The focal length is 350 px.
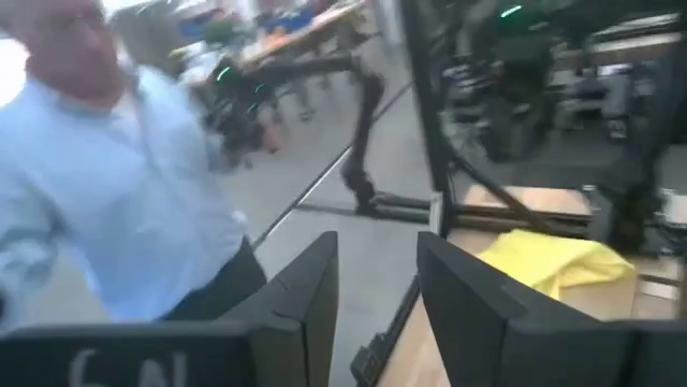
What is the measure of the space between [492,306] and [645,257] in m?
0.83

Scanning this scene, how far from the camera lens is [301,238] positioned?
2.74 metres

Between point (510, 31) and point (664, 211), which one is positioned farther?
point (664, 211)

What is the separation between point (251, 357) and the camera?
0.04 meters

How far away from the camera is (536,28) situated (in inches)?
18.15

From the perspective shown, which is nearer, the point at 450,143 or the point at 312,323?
the point at 312,323

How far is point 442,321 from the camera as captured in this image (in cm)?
8.6

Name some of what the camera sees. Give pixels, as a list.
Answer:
- light-blue shirt [118, 194]

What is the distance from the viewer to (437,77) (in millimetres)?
685

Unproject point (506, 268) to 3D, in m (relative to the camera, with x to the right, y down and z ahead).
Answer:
(0.355, 0.158, 0.749)

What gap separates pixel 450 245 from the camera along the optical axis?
0.308 ft

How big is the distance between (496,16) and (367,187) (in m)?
0.60

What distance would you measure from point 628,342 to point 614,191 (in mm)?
795

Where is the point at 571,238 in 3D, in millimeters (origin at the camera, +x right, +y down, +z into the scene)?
(494, 93, 745)

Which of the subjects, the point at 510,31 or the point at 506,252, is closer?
the point at 510,31

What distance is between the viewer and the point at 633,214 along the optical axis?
648 mm

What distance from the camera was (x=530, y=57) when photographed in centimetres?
45.3

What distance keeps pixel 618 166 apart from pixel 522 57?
1.195ft
